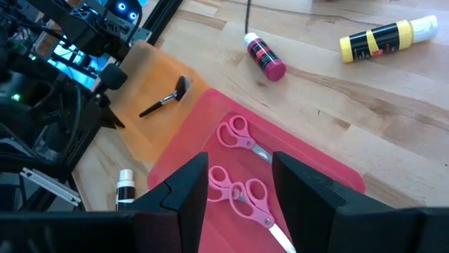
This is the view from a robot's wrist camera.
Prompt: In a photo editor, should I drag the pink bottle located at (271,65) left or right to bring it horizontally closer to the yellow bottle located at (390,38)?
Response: right

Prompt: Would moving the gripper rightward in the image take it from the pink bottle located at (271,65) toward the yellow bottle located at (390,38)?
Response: yes

